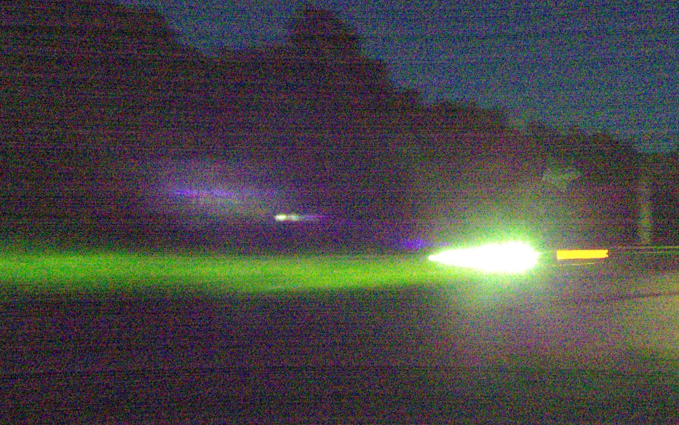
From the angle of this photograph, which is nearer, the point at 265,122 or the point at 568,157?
the point at 265,122

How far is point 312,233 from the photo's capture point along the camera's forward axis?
27.1 m

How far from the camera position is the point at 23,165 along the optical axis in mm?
22495

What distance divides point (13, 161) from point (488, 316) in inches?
911

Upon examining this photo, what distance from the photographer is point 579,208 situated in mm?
39419

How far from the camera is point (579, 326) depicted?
13.4 feet

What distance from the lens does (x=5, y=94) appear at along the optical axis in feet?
63.6

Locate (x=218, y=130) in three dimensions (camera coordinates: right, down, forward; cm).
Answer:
(-778, -505, 3079)

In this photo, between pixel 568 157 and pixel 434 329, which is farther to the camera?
pixel 568 157

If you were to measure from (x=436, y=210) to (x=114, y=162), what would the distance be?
17365mm

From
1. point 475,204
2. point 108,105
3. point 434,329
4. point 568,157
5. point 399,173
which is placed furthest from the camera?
point 568,157

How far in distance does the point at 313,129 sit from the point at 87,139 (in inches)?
509

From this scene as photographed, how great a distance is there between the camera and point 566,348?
13.0 ft

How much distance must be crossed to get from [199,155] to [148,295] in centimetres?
2483

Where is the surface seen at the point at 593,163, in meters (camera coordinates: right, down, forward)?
(25.45, -4.69, 45.22)

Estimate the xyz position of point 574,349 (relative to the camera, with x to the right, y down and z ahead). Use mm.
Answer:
(2140, 1197, 4067)

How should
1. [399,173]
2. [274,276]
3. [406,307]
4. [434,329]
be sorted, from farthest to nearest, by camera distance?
[399,173] > [274,276] > [406,307] > [434,329]

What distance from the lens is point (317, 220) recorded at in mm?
26569

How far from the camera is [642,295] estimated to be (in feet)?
15.6

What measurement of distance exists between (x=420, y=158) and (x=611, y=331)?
26126 mm

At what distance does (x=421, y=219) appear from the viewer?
2929 centimetres

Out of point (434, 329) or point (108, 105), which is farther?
point (108, 105)

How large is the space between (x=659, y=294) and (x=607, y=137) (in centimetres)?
6545
